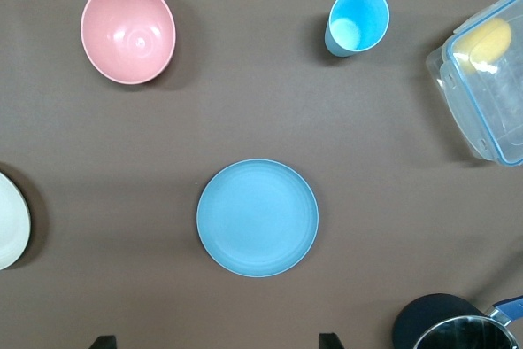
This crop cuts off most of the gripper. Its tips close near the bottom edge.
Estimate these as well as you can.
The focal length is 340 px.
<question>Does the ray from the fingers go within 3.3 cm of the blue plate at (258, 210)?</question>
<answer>no</answer>
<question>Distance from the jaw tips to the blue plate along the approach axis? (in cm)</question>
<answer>Around 41.4 cm to go.</answer>
